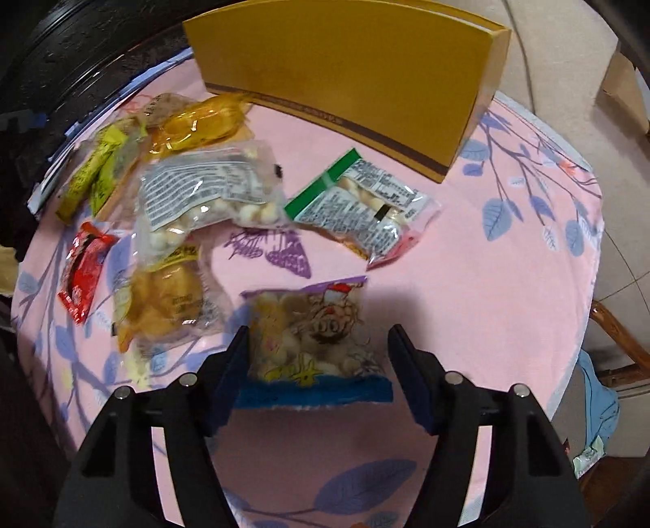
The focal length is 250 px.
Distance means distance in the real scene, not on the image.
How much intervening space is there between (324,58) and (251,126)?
104 millimetres

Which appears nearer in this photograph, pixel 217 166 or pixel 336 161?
pixel 217 166

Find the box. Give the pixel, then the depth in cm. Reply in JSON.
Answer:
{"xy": [357, 76], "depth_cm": 13.2}

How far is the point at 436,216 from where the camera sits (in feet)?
0.51

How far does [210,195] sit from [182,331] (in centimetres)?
7.8

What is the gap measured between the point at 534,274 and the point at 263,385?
0.19m

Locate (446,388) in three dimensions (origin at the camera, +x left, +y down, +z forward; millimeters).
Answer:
(-40, 40, 67)

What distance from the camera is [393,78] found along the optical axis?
0.12 meters

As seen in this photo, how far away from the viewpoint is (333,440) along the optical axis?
106 millimetres

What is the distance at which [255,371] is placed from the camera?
10.1 cm

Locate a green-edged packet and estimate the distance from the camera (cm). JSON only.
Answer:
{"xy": [362, 202], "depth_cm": 14.0}

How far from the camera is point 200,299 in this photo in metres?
0.13

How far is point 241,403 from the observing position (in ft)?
0.31

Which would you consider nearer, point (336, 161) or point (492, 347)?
point (492, 347)

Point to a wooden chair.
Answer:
[622,340]

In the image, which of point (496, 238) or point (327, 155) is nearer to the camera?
point (496, 238)

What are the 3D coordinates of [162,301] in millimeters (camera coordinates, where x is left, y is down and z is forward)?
(90, 20, 119)

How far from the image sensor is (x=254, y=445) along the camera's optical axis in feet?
0.34

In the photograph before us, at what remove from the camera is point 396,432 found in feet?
0.34

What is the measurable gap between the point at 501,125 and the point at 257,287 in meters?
0.32
